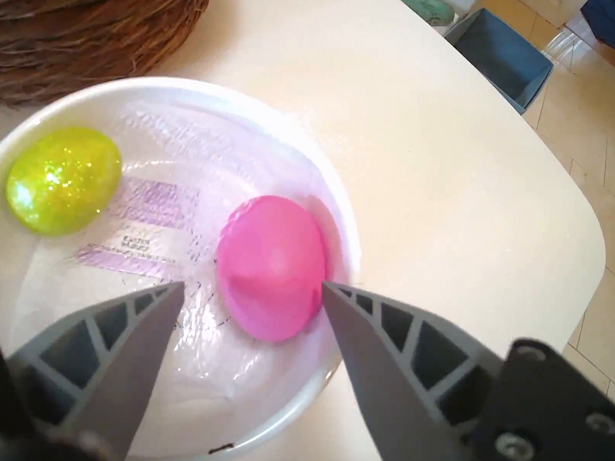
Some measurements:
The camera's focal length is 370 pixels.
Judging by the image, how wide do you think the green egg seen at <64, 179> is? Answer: roughly 0.042 m
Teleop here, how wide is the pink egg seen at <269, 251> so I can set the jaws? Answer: roughly 0.038 m
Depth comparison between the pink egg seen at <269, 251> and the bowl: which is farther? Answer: the bowl
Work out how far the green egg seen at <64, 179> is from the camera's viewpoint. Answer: roughly 0.125 m
